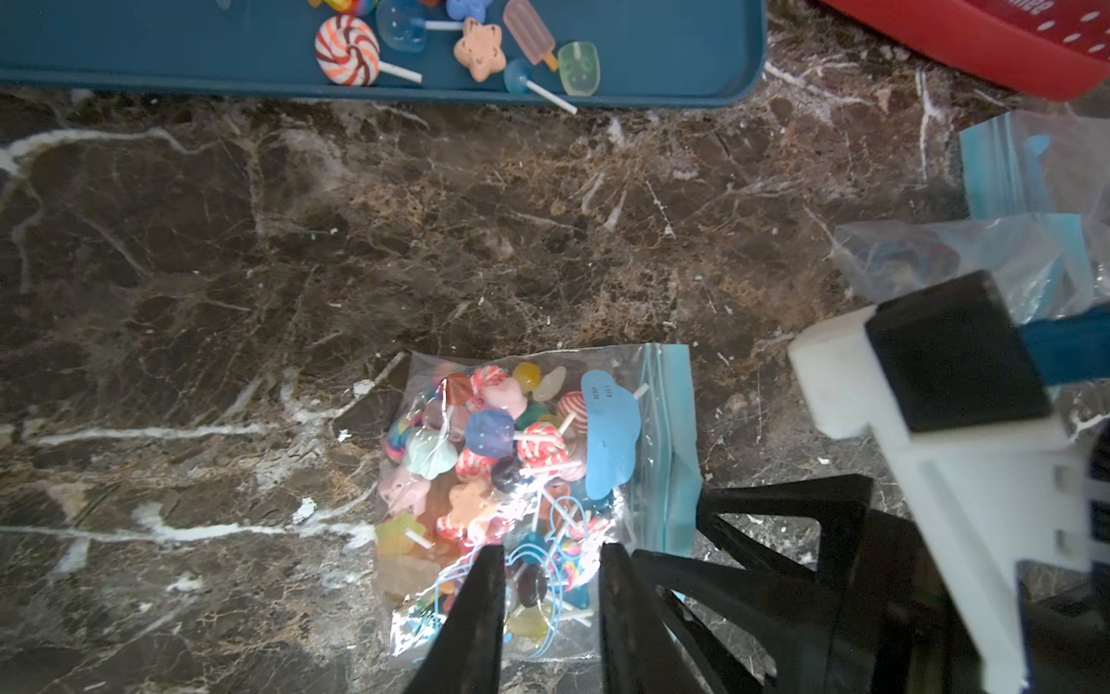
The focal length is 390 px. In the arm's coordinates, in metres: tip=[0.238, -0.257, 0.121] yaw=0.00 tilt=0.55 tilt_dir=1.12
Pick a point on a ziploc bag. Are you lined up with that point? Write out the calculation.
Ziploc bag: at (472, 487)
Going straight down, the gripper lands at: (503, 472)
Error right in the image ≈ -0.014 m
Error up in the image ≈ -0.005 m
Image right, in the arm's axes = (cos(yaw), sin(yaw)) = (cos(0.00), sin(0.00)) = (1.000, 0.000)
Image up, in the arm's axes = (-sin(yaw), cos(yaw)) = (0.000, 1.000)
Move = error right × image right + error up × image up = -0.014 × (1.000, 0.000) + (-0.005) × (0.000, 1.000) = (-0.014, -0.005) m
Goal = tip + move = (0.238, -0.257) + (-0.014, -0.005) = (0.224, -0.262) m
Distance to move = √((-0.014)² + (-0.005)²) = 0.015 m
Lined up (within 0.02 m)? 0.015 < 0.02, so yes
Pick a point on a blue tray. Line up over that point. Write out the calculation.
Blue tray: at (684, 51)
Going straight down, the gripper lands at: (503, 472)
Error right in the image ≈ 0.105 m
Error up in the image ≈ 0.208 m
Image right, in the arm's axes = (cos(yaw), sin(yaw)) = (cos(0.00), sin(0.00)) = (1.000, 0.000)
Image up, in the arm's axes = (-sin(yaw), cos(yaw)) = (0.000, 1.000)
Move = error right × image right + error up × image up = 0.105 × (1.000, 0.000) + 0.208 × (0.000, 1.000) = (0.105, 0.208) m
Goal = tip + move = (0.238, -0.257) + (0.105, 0.208) = (0.343, -0.049) m
Distance to move = √(0.105² + 0.208²) = 0.233 m
Already lined up (within 0.02 m)? 0.233 ≥ 0.02, so no
